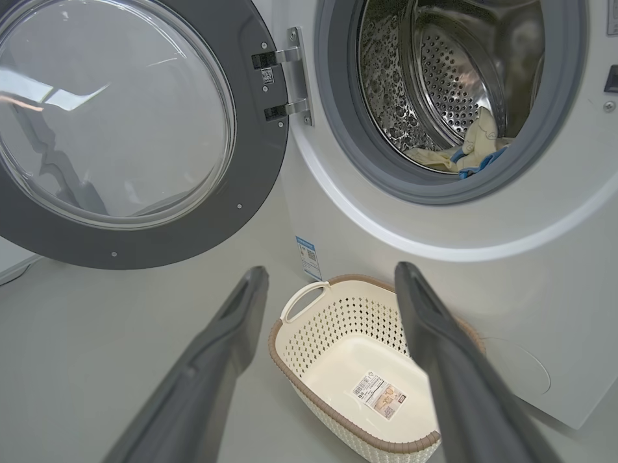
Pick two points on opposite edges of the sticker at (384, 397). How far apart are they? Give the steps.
Real size: about 7.4 cm
Opposite edges: (360, 380), (398, 408)
Apparent size = sqrt((398 - 360)^2 + (408 - 380)^2) = 47 px
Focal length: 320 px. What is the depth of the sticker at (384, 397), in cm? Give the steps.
Distance from the camera = focal length * real size / apparent size = 320 * 7.4 / 47 = 50.4 cm
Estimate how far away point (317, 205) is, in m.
0.598
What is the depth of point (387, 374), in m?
0.554
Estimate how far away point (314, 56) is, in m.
0.448
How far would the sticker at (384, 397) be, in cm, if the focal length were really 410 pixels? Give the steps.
Distance from the camera = focal length * real size / apparent size = 410 * 7.4 / 47 = 64.6 cm
